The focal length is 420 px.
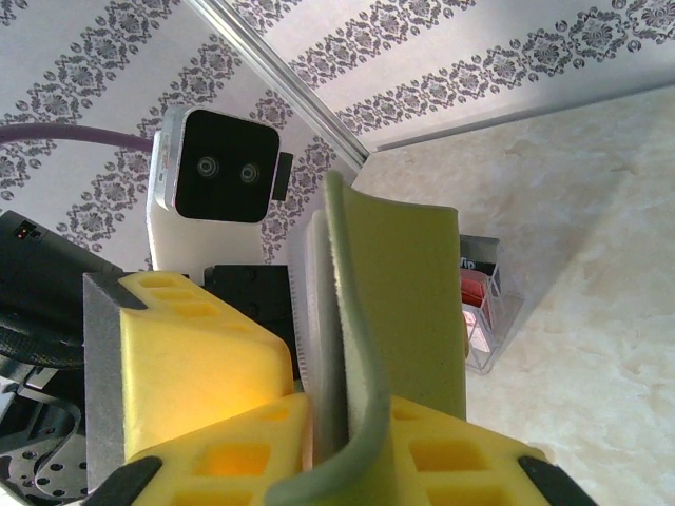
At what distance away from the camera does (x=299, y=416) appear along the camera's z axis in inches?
3.06

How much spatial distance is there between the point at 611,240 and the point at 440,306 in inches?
14.67

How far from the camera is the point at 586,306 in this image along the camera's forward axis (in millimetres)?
384

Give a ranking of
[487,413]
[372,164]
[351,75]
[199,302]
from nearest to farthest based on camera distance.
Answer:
[199,302]
[487,413]
[351,75]
[372,164]

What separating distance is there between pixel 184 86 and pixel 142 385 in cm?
75.0

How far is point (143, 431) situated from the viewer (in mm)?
88

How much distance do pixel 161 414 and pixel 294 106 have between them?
0.83 m

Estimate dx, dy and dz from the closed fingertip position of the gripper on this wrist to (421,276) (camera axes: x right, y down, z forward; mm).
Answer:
(22, -30, 21)

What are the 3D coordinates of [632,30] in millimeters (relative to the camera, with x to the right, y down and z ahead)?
(324, -251, 453)

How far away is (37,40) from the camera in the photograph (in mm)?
602

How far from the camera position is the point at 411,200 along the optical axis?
26.71 inches

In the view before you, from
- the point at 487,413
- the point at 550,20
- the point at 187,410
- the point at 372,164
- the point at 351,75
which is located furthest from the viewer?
the point at 372,164

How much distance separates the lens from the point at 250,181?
17.4cm

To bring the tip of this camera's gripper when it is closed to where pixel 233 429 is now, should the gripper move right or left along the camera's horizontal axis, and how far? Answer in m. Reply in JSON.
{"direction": "left", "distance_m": 0.019}

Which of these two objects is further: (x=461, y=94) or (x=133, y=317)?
(x=461, y=94)

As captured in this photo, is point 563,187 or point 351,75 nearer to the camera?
point 563,187

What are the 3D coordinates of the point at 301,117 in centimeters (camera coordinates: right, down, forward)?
(-7.6, -29.0, 85.8)

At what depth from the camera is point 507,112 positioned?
632mm

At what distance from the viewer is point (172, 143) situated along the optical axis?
0.512 feet

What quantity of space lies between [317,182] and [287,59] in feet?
0.81

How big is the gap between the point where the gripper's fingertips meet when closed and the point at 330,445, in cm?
1.1

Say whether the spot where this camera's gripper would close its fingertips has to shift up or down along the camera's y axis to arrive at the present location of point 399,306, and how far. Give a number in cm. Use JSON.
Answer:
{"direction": "up", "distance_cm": 2.2}

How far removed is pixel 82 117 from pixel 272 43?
0.35 metres

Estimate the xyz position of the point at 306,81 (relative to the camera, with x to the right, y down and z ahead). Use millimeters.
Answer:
(-62, -347, 817)

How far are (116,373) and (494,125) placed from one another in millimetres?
669

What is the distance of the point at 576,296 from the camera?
0.40 m

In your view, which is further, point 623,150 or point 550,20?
point 550,20
